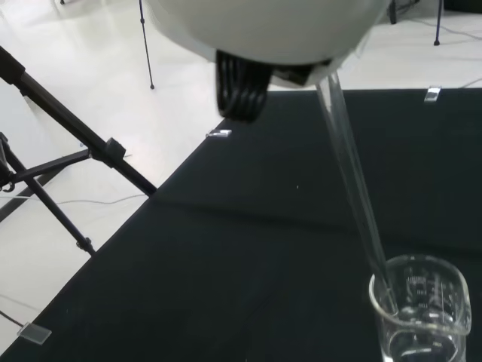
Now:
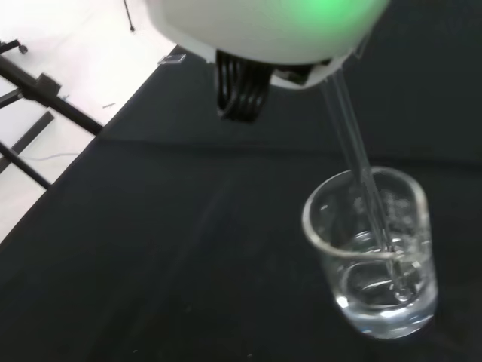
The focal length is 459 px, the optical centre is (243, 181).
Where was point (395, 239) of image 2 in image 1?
[433, 314]
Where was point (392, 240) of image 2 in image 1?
[430, 315]
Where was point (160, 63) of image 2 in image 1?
[207, 135]
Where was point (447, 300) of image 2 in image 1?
out of view
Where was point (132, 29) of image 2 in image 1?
[152, 87]
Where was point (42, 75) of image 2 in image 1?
[111, 139]
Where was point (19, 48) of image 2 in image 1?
hidden
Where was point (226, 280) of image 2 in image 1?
[280, 337]
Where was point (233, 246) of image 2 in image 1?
[285, 307]
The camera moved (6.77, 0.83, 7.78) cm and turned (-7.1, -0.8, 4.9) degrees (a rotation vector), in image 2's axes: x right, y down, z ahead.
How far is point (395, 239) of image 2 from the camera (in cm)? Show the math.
In image 1: (433, 314)
Lens distortion: small
Corrected for the turn = (433, 314) rotated by (7.1, 0.8, -4.9) degrees = (444, 238)
Parallax in x = 444 - 395 = 49 px
Pixels from centre = 444 - 243 = 201 px
Depth = (focal length * move right - pixels from centre * move ahead) / parallax = (459 * 6.77 - 201 * 7.78) / 49 = (3107.43 - 1563.78) / 49 = 1543.65 / 49 = 31.5 cm
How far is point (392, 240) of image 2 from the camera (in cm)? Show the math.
In image 1: (430, 315)
Lens distortion: small
Corrected for the turn = (430, 315) rotated by (7.1, 0.8, -4.9) degrees = (441, 240)
Parallax in x = 441 - 392 = 49 px
Pixels from centre = 441 - 243 = 198 px
Depth = (focal length * move right - pixels from centre * move ahead) / parallax = (459 * 6.77 - 198 * 7.78) / 49 = (3107.43 - 1540.44) / 49 = 1566.99 / 49 = 32.0 cm
